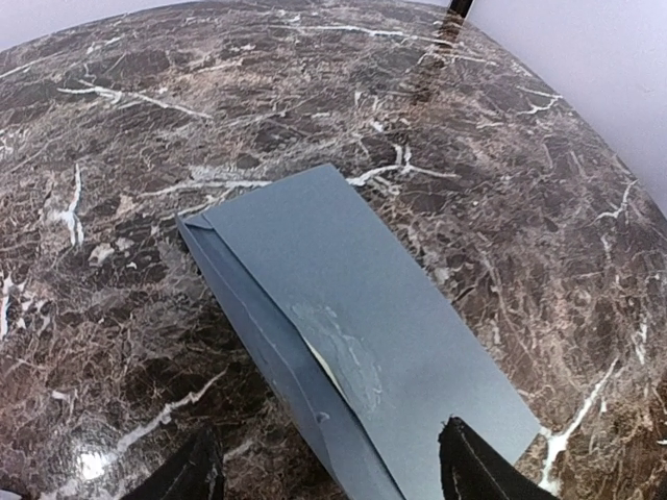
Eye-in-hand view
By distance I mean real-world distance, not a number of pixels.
Determine the distance from the spot at <431, 29> to the spot at <127, 430>. -> 22.8 in
Can you tell how far the spot at <431, 29> is from the camera? -> 17.7 in
How far is the spot at <635, 272> from where the picture was taken? -> 10.2 in
Need the camera-distance difference: the spot at <38, 127> minus the spot at <127, 430>. -> 3.3 in
Is the spot at <624, 311> nearer to the camera than the spot at <349, 473>, or the other way round? -> The spot at <349, 473>
Estimate how far from the lens the spot at <345, 144> is. -> 10.2 in
